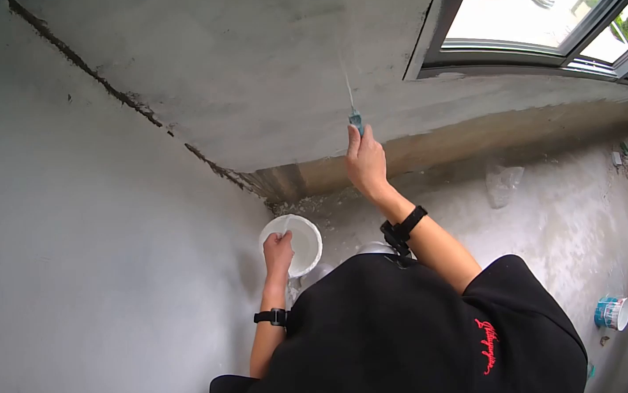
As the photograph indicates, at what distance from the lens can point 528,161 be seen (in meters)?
1.568

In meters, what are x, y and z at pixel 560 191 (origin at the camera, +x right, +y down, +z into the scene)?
(1.957, -0.062, 1.494)

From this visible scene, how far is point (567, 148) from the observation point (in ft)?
4.918

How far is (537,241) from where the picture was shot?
1.431 meters

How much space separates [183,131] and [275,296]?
42.5cm

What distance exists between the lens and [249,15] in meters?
0.317

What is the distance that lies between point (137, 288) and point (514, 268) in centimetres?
57.1

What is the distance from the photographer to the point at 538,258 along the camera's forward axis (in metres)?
1.420

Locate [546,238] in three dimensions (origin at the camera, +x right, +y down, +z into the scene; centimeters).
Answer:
(171.3, 30.0, 143.9)

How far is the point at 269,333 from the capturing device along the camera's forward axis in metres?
0.473

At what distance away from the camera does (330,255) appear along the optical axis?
1.530 m

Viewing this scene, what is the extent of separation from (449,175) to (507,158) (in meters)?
0.484

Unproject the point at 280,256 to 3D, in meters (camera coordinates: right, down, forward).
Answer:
(-0.072, 0.127, 0.568)

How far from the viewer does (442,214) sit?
1.375m

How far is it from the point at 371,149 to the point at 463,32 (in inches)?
21.67

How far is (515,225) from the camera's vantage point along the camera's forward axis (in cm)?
148.5

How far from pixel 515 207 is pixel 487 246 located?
0.398 meters

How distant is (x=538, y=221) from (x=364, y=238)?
1.323 metres
